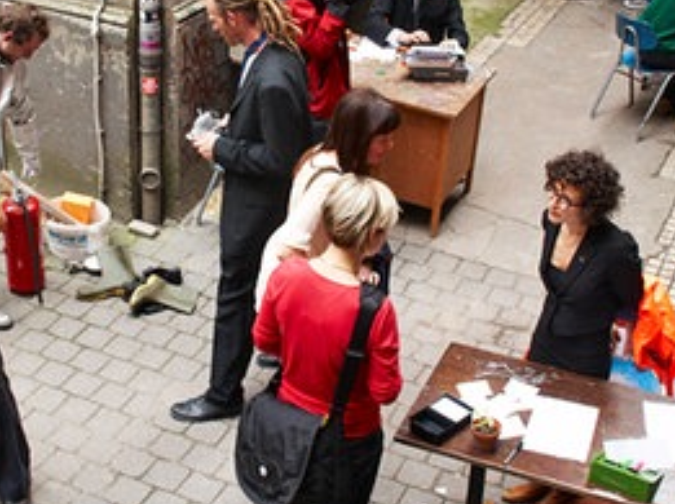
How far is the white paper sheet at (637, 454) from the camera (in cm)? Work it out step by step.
Edge pixels: (602, 448), (672, 458)
Real size ≈ 27.0 cm
Size in the image = √((672 − 602)² + (458 − 448)²) = 71 px
Focal length ≈ 1120 px
Distance = focal length × real size ÷ size in the image = 1120 × 27.0 ÷ 71 = 425.9 cm
